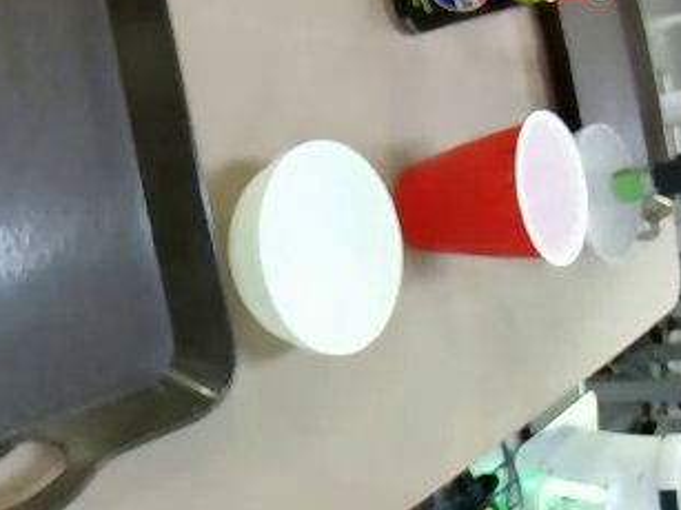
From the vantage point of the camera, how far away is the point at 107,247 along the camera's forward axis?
366 mm

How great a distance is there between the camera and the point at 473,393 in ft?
2.001

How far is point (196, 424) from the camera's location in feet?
1.308

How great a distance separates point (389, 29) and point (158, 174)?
0.253 metres

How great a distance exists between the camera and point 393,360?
0.535 meters

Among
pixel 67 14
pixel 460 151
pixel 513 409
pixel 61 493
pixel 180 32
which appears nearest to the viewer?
pixel 61 493

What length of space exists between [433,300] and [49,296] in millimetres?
310

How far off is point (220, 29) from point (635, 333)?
668 mm

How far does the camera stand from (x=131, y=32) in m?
0.377

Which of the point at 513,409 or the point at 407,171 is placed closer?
the point at 407,171

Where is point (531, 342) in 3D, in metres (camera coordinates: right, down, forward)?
(0.168, 0.075, 0.692)

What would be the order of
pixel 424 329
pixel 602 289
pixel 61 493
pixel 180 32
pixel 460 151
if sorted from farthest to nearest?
pixel 602 289 > pixel 424 329 > pixel 460 151 > pixel 180 32 > pixel 61 493

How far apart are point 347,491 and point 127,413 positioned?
0.182 meters

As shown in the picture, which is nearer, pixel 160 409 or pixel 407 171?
pixel 160 409

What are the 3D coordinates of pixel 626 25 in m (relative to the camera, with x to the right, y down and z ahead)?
(0.366, -0.293, 0.955)

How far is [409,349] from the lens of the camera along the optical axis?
548 millimetres

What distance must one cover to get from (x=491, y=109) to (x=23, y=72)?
43.3 cm

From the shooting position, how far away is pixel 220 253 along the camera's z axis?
42.3cm

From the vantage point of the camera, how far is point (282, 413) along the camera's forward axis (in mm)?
449

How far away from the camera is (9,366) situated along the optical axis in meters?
0.321

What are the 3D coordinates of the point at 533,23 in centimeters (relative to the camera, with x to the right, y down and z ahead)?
(19.3, -22.9, 76.1)

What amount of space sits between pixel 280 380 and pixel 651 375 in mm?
2546
